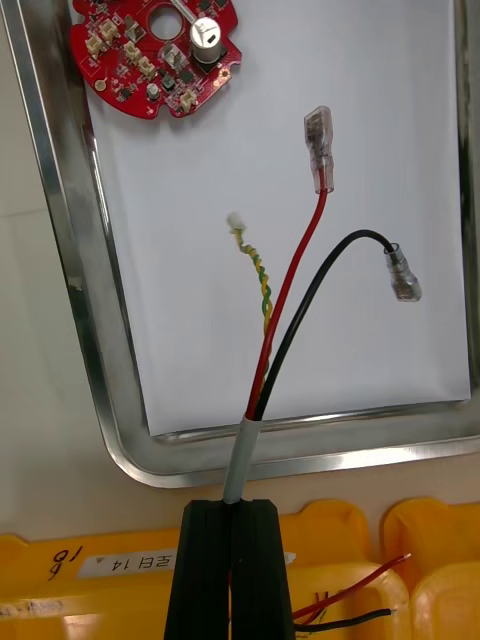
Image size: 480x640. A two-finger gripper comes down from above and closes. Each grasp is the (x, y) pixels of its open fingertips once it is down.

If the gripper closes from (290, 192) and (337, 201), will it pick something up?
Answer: Yes

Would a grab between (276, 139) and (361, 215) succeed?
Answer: Yes

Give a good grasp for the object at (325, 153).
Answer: [[280, 205], [344, 217]]

